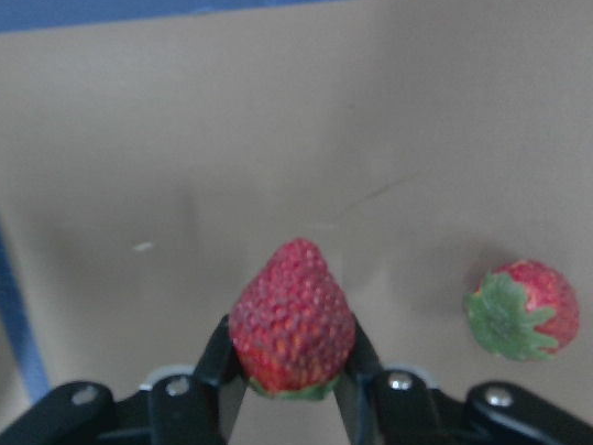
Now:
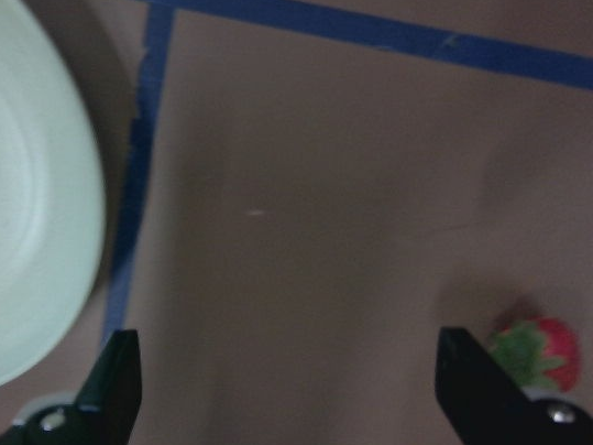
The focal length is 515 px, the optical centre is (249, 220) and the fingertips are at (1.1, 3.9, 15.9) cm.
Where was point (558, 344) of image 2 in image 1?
[540, 292]
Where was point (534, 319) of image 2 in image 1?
[503, 270]
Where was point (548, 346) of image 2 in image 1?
[530, 297]
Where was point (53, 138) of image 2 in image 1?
out of view
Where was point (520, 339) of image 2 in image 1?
[496, 298]
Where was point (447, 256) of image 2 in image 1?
[381, 227]
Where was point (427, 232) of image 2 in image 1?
[348, 208]
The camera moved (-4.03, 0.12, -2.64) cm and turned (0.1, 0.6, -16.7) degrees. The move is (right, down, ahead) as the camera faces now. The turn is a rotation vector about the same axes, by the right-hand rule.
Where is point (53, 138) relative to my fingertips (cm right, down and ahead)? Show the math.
Match in image 1: out of view, so can't triangulate
Depth ≈ 19.3 cm
Right of the camera = (x − centre x) × depth ÷ focal length = (53 − 249) × 19.3 ÷ 515 = -7.3 cm
Down from the camera = (y − centre y) × depth ÷ focal length = (138 − 220) × 19.3 ÷ 515 = -3.1 cm
From the fingertips = (right, down, depth) − fingertips = (-7.3, -3.1, 19.3) − (1.1, 3.9, 15.9) = (-8.4, -7.0, 3.4) cm
Would the fingertips close on that exact spot? no
